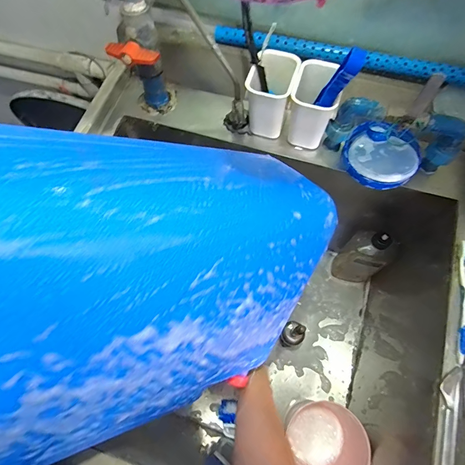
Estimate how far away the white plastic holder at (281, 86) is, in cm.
55.2
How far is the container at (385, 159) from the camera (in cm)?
55.3
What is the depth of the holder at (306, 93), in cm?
54.2
